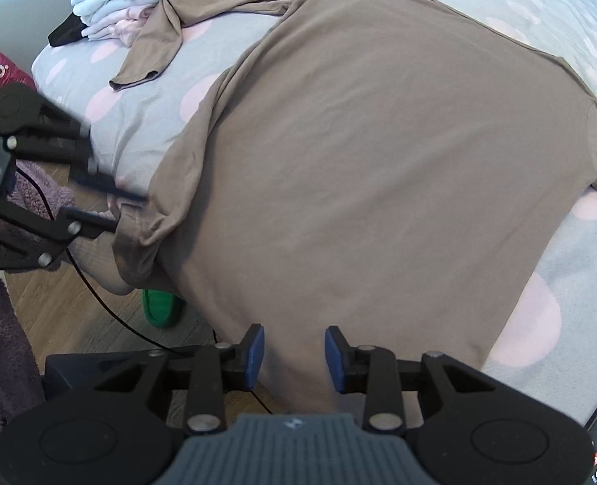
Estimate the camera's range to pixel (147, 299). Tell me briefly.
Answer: Roughly 68.2 centimetres from the viewpoint.
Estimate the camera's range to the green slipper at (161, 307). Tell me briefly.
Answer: Roughly 67.5 centimetres from the viewpoint.
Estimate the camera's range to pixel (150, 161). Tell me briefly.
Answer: Roughly 25.5 centimetres from the viewpoint.
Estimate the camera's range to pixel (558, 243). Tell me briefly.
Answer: Roughly 18.5 centimetres from the viewpoint.
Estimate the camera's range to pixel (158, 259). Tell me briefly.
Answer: Roughly 23.6 centimetres from the viewpoint.
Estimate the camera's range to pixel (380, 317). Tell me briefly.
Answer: Roughly 18.7 centimetres from the viewpoint.
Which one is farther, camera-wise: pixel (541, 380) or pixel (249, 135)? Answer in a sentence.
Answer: Pixel (249, 135) is the farther one.
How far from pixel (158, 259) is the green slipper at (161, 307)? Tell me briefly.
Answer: Approximately 50.7 centimetres.
